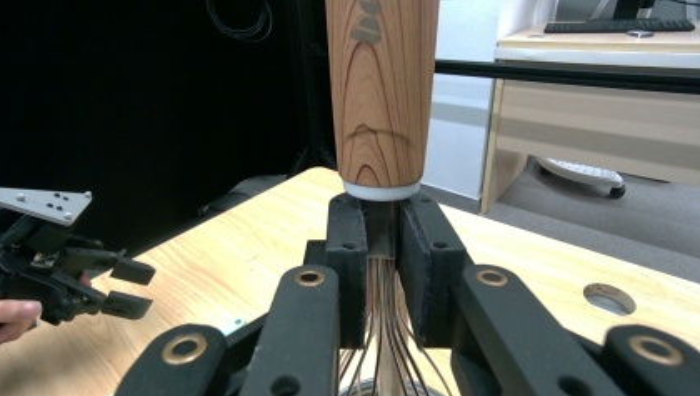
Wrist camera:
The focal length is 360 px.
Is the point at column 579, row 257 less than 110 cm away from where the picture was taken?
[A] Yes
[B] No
[A] Yes
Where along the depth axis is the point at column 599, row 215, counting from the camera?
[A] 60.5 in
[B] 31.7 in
[A] 60.5 in
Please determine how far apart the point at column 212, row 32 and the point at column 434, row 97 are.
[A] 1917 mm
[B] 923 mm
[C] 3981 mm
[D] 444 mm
[B] 923 mm
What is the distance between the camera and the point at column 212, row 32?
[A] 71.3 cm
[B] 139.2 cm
[B] 139.2 cm
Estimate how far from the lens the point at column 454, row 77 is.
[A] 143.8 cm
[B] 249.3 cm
[A] 143.8 cm
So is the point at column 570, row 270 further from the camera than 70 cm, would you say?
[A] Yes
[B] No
[B] No
